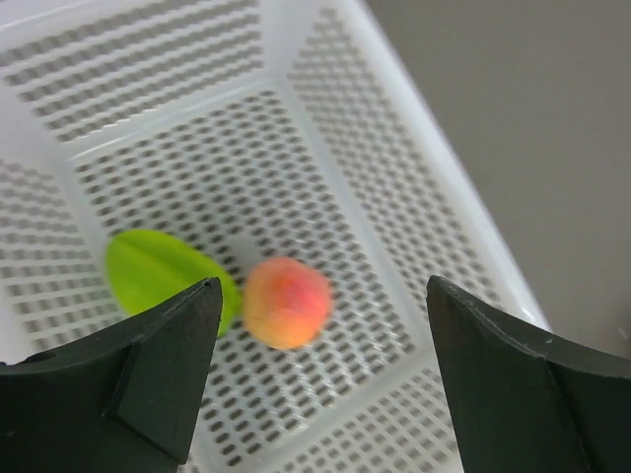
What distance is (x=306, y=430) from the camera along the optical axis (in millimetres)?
288

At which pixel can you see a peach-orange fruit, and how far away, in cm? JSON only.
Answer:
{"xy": [286, 302], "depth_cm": 24.4}

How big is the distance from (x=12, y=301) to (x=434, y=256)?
0.822ft

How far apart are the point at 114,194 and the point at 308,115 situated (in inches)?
6.54

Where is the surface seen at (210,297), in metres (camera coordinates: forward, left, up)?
(0.137, 0.039, -0.021)

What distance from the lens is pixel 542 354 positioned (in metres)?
0.076

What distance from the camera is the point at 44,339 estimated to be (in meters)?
0.198

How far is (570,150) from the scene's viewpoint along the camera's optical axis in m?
0.393

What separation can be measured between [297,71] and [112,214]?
18.3 centimetres

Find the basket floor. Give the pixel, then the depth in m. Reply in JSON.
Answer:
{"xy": [196, 167], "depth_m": 0.309}

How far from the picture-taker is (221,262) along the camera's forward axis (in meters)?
0.300

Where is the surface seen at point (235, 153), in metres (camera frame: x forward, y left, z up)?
(0.318, 0.071, 0.069)

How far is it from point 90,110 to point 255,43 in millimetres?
131

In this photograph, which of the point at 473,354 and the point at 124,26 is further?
the point at 124,26

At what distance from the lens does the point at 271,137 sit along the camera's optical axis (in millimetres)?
329

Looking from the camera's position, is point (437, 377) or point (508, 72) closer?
point (437, 377)

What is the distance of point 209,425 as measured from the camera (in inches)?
10.97

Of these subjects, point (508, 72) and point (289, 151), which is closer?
point (289, 151)

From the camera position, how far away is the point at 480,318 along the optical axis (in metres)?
0.101
